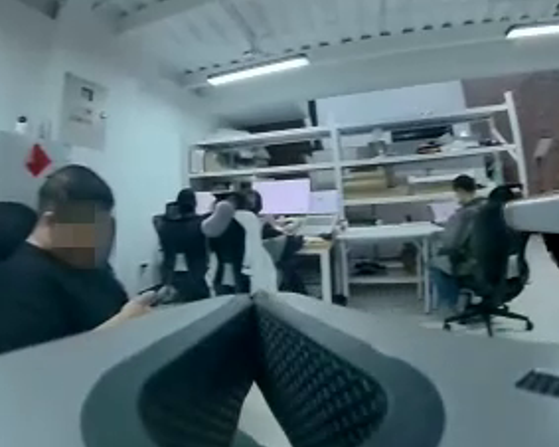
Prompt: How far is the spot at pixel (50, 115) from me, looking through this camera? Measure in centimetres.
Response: 258.5 cm

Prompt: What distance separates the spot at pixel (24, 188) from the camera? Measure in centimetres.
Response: 190.2 cm

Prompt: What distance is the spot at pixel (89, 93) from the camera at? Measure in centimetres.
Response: 300.3 cm

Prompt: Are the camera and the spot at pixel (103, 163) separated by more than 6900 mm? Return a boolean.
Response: false

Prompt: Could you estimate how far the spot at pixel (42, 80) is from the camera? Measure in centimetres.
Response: 256.8 cm

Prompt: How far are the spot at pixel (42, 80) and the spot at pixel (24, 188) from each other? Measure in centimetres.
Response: 170.7 cm

